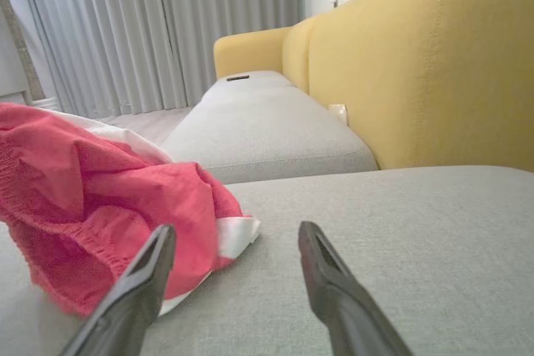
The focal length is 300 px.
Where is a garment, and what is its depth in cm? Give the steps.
Position in the image: (83, 196)
Edge pixels: (18, 248), (134, 132)
Size in pixels = √((134 - 18)² + (248 - 132)²) = 164 px
Actual size ≈ 13.0 cm
Distance = focal length · actual size / size in pixels = 300 · 13.0 / 164 = 23.8 cm
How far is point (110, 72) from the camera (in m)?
3.741
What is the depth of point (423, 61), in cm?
53.0
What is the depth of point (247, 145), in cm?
72.9
